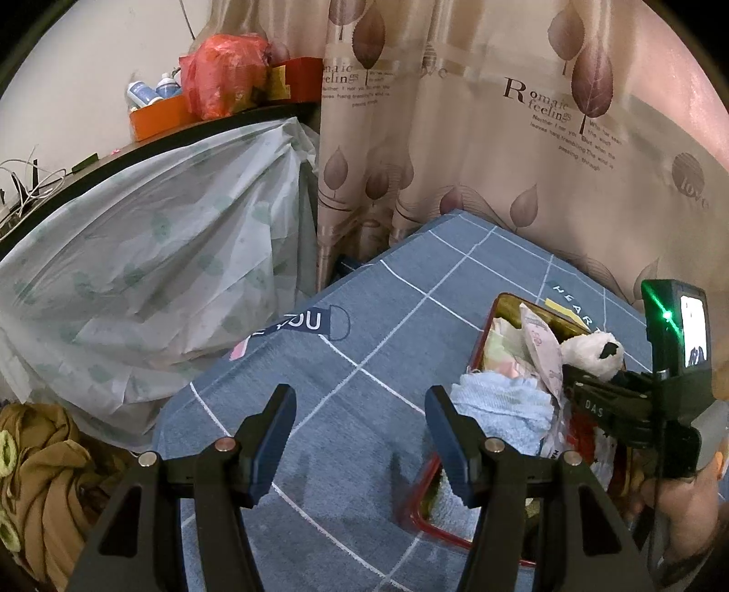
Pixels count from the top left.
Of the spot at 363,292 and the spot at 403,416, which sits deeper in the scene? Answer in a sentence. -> Between the spot at 363,292 and the spot at 403,416, the more distant from the lens is the spot at 363,292.
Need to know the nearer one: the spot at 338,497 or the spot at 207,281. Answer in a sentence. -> Comparing the spot at 338,497 with the spot at 207,281, the nearer to the camera is the spot at 338,497.
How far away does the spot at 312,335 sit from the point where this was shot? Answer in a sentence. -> The spot at 312,335 lies at roughly 0.263 m from the camera.
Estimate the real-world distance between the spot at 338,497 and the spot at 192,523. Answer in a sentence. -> The estimated distance from the spot at 192,523 to the spot at 338,497 is 0.114 m.
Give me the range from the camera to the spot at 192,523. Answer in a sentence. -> The distance from the camera to the spot at 192,523 comes out to 0.133 m.
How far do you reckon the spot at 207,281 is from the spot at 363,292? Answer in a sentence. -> The real-world distance between the spot at 207,281 and the spot at 363,292 is approximately 0.448 m.
